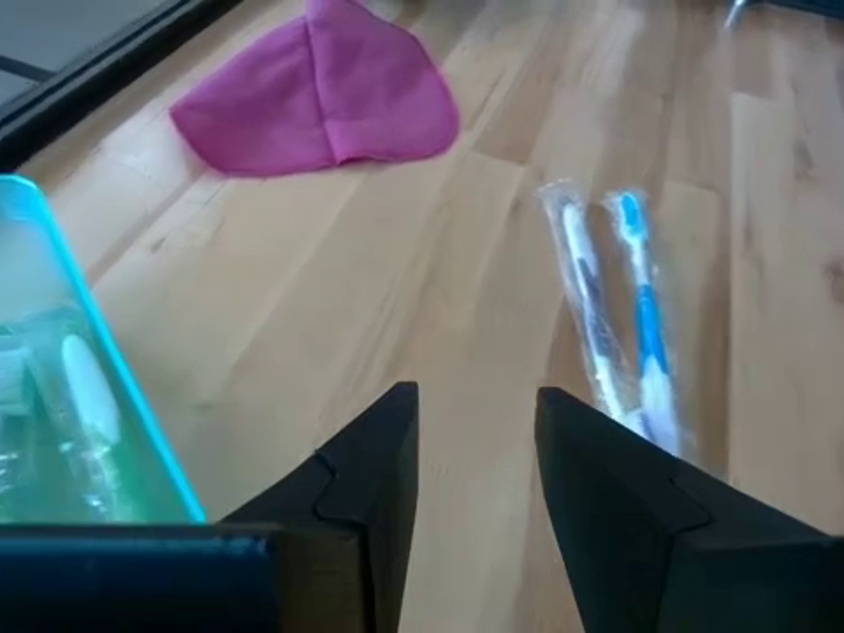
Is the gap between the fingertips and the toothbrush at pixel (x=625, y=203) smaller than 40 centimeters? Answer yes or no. yes
